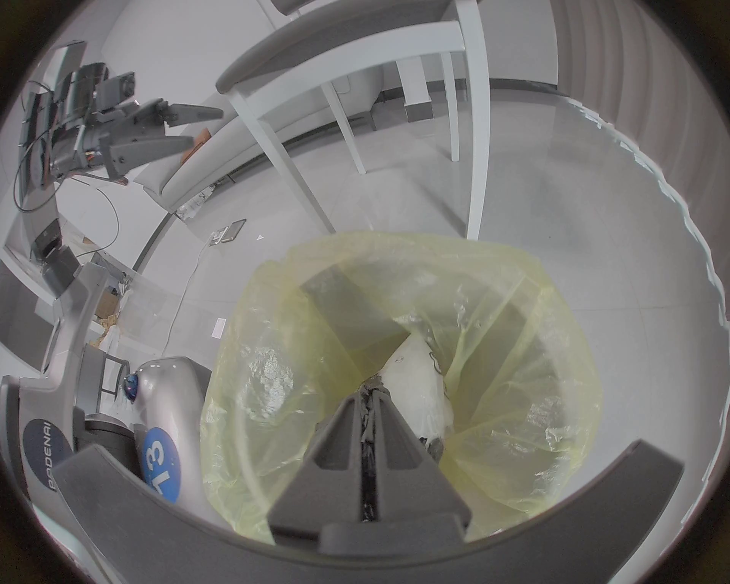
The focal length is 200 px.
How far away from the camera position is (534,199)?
1.242 ft

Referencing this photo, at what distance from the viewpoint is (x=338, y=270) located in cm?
15.0

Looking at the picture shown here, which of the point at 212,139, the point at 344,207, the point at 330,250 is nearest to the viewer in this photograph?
the point at 330,250

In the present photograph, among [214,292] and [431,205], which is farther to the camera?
[214,292]

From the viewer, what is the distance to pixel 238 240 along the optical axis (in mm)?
776

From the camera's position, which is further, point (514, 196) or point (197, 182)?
point (197, 182)

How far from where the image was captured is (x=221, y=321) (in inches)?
22.10

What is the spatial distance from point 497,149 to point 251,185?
4.517 feet

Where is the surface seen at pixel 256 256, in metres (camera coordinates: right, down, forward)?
(-0.386, -0.130, 0.651)

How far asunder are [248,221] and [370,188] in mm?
618

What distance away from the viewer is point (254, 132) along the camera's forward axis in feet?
0.817

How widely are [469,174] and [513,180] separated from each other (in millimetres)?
133

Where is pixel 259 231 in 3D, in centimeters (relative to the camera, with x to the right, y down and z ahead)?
(-42.7, -25.3, 73.5)

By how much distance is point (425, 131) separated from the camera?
70.6 centimetres

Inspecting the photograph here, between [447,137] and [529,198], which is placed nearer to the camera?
[529,198]

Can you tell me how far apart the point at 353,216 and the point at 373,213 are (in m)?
0.066

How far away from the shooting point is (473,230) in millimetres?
367

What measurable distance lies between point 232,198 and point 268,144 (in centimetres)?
121.0

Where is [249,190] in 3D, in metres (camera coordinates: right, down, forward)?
(-0.728, -0.658, 1.072)

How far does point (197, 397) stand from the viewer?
17.3 cm

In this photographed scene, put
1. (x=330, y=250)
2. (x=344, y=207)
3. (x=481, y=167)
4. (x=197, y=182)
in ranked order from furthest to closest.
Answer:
(x=197, y=182) → (x=344, y=207) → (x=481, y=167) → (x=330, y=250)

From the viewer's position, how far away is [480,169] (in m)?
0.251

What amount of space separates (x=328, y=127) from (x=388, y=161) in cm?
83.0
